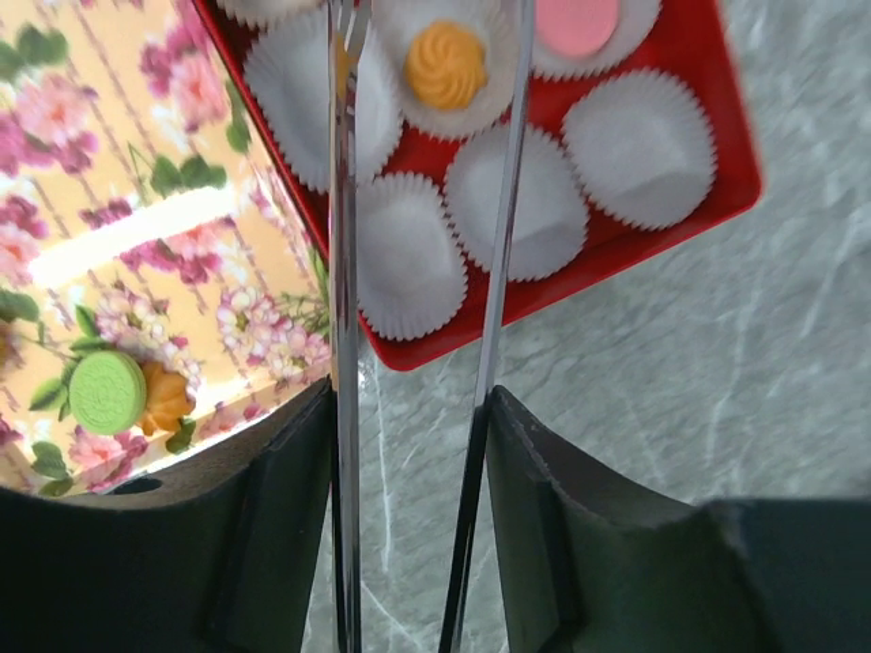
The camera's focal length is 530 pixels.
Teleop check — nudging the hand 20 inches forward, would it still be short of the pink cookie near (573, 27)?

Nope.

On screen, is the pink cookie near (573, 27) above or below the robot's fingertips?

Above.

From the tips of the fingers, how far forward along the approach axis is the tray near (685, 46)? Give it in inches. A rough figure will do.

7 inches.

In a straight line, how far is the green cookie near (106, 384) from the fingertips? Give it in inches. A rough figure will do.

8 inches.

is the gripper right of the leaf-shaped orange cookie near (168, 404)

Yep.

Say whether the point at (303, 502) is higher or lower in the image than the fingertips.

Lower.

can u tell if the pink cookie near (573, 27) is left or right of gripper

Right.

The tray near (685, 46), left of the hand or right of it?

Right.

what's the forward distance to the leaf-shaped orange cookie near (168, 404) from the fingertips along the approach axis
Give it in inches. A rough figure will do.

3 inches.

